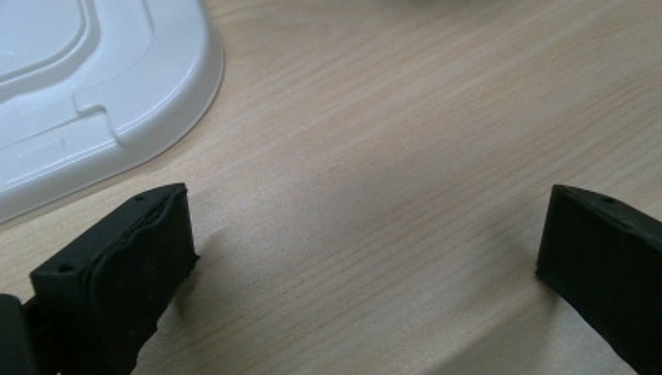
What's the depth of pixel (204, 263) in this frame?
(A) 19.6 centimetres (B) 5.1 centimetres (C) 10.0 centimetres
C
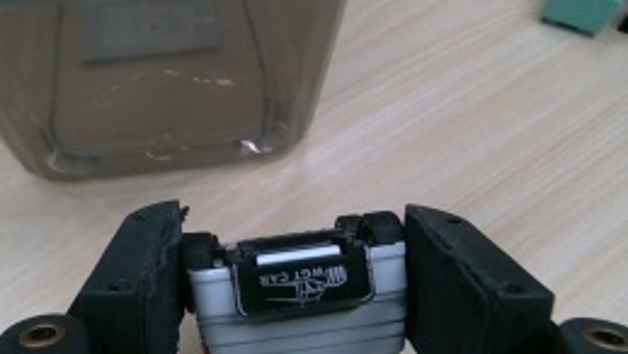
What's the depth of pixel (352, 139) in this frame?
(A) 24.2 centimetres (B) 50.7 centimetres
A
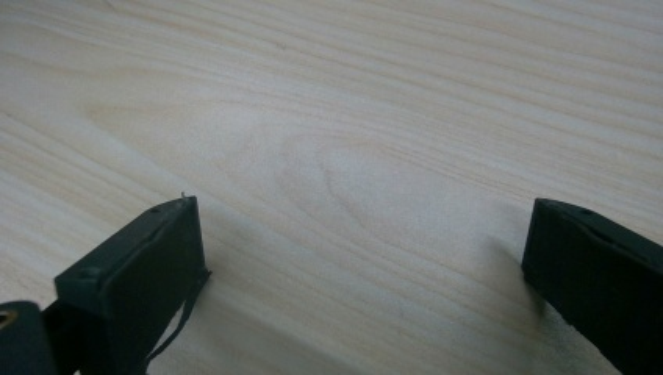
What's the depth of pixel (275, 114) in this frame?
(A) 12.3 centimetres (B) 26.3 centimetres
A
